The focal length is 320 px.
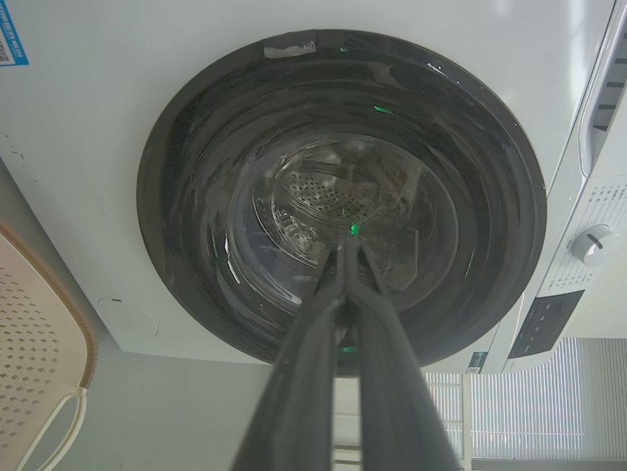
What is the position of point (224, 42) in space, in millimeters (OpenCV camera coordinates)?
(-87, -189, 318)

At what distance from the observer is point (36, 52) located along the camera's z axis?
36.7 cm

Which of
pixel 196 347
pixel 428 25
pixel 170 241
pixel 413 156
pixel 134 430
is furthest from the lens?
pixel 134 430

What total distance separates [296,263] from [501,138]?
335 millimetres

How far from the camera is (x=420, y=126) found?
31.2 centimetres

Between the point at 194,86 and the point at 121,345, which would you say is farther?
the point at 121,345

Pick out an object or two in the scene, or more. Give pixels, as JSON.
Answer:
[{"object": "round glass door", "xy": [342, 190]}]

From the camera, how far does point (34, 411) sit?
0.43 metres

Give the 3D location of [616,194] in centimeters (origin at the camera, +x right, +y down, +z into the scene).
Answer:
(37.5, -5.0, 34.5)

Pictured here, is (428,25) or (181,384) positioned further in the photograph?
(181,384)

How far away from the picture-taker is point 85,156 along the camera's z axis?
1.410 ft

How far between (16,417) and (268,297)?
0.34 meters

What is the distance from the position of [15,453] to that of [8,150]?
377 mm

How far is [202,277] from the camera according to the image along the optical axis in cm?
46.3

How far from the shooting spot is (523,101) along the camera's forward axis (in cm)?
29.6

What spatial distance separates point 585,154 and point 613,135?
0.03 m

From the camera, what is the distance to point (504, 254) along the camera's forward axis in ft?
1.19

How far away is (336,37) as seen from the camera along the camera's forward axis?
0.922ft
